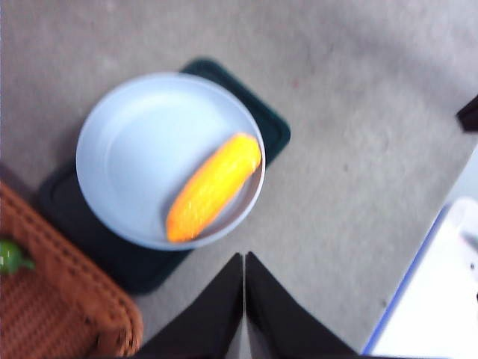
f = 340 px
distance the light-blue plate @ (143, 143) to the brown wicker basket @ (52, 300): 187mm
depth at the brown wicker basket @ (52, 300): 323mm
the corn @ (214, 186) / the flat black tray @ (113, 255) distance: 127mm
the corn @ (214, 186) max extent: 143mm
